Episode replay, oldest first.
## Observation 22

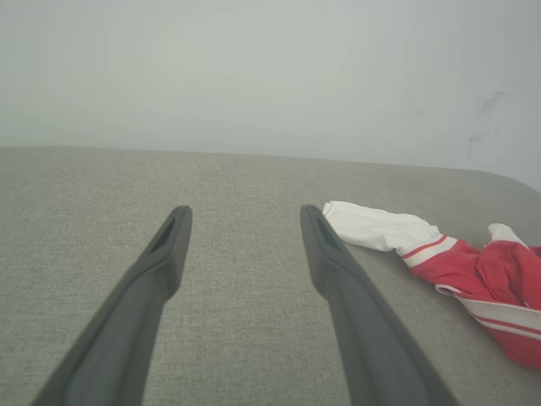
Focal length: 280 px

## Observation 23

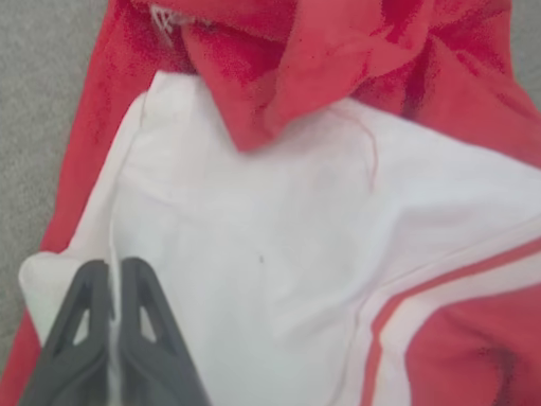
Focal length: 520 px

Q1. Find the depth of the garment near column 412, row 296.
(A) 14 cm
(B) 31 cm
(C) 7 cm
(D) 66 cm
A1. A

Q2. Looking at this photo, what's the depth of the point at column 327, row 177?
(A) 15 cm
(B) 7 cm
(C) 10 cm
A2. A

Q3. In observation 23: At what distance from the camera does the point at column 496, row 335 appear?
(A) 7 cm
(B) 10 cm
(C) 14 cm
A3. C

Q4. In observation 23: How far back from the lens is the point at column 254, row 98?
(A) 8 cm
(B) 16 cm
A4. B

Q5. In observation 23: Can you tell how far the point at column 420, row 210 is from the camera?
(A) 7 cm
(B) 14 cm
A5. B

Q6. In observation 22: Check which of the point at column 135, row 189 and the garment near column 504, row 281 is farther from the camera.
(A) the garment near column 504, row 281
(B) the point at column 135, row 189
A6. B

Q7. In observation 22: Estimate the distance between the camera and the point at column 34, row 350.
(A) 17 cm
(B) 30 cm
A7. A

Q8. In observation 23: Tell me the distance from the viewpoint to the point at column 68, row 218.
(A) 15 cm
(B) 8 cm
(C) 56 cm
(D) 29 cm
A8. A

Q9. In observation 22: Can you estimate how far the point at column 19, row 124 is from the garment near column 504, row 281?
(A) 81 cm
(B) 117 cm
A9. A

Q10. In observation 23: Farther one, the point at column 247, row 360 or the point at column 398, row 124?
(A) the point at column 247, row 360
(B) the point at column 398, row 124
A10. B

